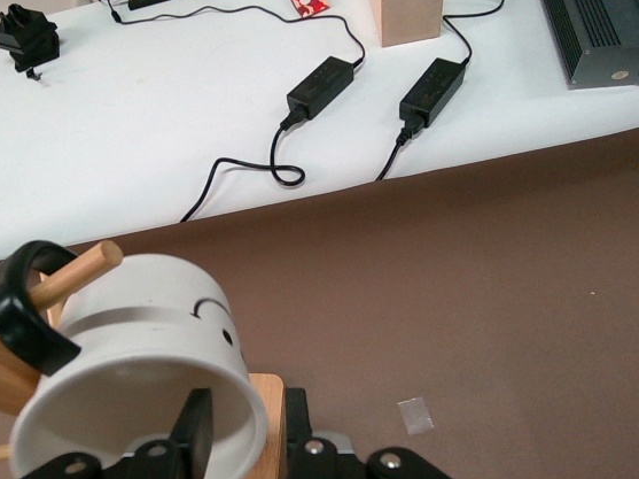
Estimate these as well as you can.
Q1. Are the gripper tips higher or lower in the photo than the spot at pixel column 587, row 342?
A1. Lower.

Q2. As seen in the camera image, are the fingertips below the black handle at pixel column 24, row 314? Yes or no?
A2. Yes.

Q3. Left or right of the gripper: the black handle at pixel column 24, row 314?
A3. Left.

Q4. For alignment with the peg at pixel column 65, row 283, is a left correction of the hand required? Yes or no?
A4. Yes.

